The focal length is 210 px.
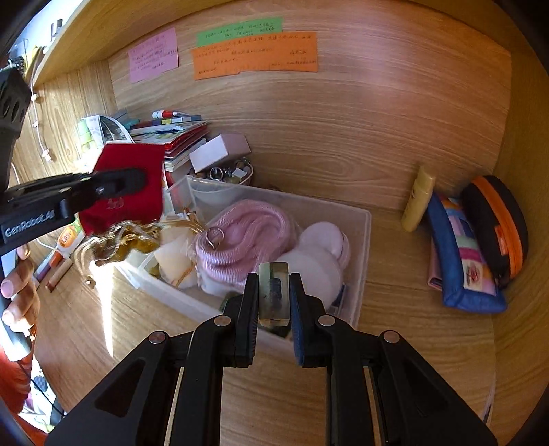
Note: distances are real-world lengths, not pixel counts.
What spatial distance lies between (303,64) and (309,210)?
20.3 centimetres

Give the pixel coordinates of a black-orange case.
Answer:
(498,220)

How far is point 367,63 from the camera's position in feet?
0.634

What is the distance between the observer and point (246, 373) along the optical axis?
161 millimetres

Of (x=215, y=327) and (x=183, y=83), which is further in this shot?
(x=183, y=83)

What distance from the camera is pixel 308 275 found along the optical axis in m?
0.176

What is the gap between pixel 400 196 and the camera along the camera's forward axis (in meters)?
0.302

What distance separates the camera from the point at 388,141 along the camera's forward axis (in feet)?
0.838

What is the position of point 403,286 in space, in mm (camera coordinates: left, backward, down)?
(-158, -217, 73)

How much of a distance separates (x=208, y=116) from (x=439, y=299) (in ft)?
1.464

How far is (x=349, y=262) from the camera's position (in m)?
0.209

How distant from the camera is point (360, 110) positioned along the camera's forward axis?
0.242 meters

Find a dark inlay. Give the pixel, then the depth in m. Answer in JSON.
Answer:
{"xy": [273, 292], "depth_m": 0.109}

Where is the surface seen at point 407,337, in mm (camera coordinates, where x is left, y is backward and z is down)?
(-142, -170, 117)

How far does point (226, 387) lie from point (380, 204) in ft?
1.117

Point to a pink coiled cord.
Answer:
[247, 233]

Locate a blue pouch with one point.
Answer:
(460,257)

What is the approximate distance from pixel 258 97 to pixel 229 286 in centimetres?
26.7

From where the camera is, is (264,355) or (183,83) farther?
(183,83)

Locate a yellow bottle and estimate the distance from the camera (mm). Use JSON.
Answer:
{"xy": [419, 199], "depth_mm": 245}

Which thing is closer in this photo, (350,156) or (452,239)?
(452,239)

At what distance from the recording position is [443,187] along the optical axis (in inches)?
10.08
